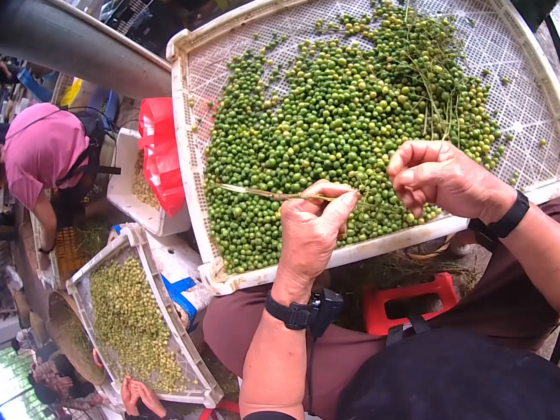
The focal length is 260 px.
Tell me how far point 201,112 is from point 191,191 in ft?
0.587

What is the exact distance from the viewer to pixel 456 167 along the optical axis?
22.0 cm

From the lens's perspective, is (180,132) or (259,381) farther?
(180,132)

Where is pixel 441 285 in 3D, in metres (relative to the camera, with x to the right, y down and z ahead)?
(0.472, 0.232, 0.643)

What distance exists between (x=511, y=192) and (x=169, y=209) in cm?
76.1

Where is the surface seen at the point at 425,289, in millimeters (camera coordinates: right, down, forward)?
(428, 243, 666)

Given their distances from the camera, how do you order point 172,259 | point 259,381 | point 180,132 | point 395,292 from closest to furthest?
point 259,381, point 180,132, point 395,292, point 172,259

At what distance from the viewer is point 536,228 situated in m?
0.191

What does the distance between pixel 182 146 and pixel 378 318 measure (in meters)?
0.618

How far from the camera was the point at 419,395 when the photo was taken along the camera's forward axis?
0.677 ft

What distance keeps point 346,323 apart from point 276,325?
1.981 feet

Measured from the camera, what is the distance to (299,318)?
0.309 metres

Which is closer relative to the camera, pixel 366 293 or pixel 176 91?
pixel 176 91

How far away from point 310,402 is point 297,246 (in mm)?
311

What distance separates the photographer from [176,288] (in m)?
0.759

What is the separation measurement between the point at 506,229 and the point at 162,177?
71.9 centimetres

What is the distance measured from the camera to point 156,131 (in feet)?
1.996

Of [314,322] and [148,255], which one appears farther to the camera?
[148,255]

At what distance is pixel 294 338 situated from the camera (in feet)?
1.042

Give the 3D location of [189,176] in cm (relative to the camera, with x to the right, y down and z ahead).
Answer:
(-18.7, -6.6, 50.5)

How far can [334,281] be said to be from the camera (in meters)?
0.823

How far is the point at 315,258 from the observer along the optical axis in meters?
0.281

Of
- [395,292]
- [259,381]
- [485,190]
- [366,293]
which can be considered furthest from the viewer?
[366,293]
